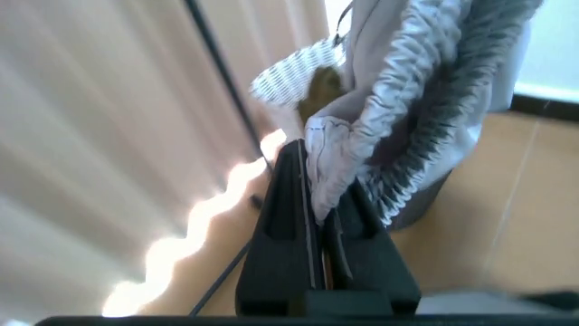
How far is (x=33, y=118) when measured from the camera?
0.571 metres

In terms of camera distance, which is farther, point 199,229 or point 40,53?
point 199,229

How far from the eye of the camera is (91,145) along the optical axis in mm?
660

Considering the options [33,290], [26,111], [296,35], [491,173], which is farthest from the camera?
[296,35]

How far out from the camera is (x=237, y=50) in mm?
921

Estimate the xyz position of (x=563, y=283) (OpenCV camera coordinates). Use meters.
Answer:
(0.624, 0.273, 0.649)

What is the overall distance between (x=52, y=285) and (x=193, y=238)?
37.8 cm

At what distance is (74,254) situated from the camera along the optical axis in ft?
2.358

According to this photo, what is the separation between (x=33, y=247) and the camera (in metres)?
0.656

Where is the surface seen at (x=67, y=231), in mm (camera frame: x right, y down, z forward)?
(-520, 163, 687)

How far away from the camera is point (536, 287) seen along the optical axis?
0.659 meters

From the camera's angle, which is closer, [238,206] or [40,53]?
[40,53]

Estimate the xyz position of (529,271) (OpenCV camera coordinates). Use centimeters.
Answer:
(58.0, 25.8, 68.3)

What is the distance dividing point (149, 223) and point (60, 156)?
30.8cm

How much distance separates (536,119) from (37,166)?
1.426m

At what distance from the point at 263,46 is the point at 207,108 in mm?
308

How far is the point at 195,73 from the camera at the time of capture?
2.696ft

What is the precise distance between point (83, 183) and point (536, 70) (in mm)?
1350

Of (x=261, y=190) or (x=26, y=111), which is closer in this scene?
(x=26, y=111)

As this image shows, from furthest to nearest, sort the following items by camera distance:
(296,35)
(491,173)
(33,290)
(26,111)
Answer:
(296,35) > (491,173) > (33,290) > (26,111)

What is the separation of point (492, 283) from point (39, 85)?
3.517 feet

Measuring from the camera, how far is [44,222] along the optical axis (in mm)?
646

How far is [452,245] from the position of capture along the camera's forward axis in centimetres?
76.0
